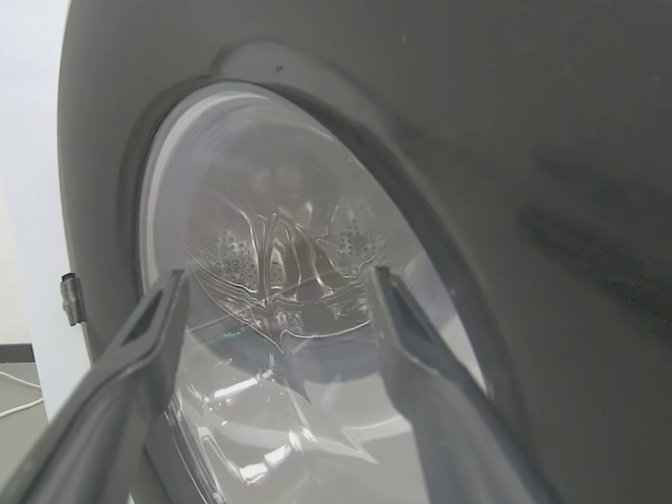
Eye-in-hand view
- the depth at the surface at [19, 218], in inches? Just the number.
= 15.3
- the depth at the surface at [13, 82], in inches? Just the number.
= 13.8
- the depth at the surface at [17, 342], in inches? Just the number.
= 40.8
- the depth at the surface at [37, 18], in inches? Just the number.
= 13.3
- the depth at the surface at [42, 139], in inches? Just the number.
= 14.6
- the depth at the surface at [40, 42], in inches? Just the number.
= 13.6
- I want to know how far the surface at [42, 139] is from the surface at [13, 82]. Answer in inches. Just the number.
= 2.0
